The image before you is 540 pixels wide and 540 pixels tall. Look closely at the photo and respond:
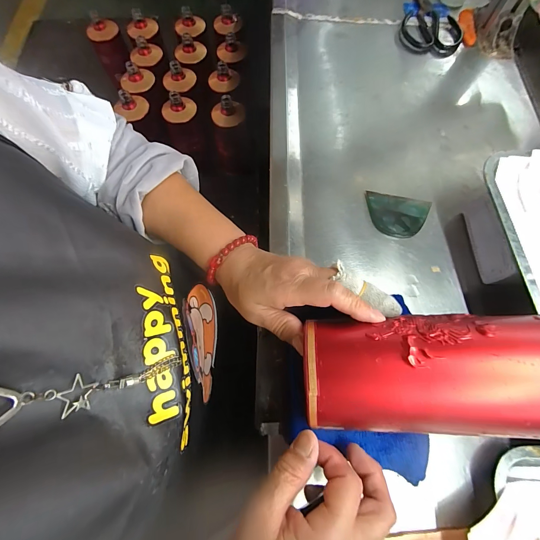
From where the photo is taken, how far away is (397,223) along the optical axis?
368 mm

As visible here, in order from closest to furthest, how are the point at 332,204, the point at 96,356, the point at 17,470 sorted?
the point at 17,470
the point at 96,356
the point at 332,204

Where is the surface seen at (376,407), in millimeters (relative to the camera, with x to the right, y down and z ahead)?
(76, 98, 207)

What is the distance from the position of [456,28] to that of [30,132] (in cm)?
68.1

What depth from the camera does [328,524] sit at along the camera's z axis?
172 mm

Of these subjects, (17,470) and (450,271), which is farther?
(450,271)

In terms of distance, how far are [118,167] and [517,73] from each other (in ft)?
2.185

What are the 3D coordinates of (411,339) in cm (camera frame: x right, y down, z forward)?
(9.8, 4.8, 20.1)

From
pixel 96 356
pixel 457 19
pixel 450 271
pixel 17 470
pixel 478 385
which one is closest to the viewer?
pixel 17 470

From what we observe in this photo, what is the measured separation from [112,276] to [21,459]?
100mm

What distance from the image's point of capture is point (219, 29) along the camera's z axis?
0.769 metres

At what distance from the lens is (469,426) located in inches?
7.78

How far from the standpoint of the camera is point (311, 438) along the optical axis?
0.674ft

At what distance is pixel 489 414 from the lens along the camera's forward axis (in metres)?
0.195

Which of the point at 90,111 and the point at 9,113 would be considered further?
the point at 90,111

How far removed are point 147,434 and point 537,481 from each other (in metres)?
0.366

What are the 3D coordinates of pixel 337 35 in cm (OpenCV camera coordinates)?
(12.7, -43.7, 54.1)

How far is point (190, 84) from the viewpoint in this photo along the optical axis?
0.695m

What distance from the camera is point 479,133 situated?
58.0 centimetres

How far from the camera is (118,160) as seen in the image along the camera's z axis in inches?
11.13

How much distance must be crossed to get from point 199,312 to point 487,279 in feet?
1.112

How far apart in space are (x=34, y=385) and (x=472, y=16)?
2.528ft

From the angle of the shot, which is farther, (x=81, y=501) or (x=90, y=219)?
(x=90, y=219)
